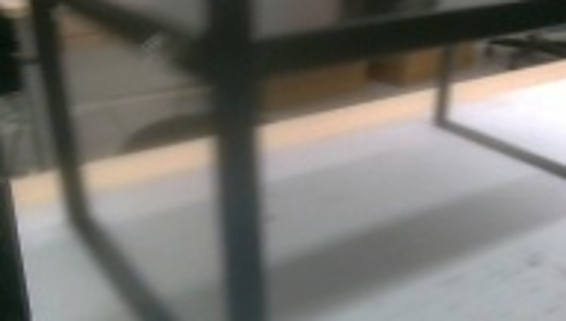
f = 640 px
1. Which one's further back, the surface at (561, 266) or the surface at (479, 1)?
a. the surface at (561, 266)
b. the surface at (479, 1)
a.
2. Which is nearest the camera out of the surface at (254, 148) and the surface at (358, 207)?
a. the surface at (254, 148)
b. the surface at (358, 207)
a.
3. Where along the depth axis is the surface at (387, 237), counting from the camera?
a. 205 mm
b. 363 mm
b.
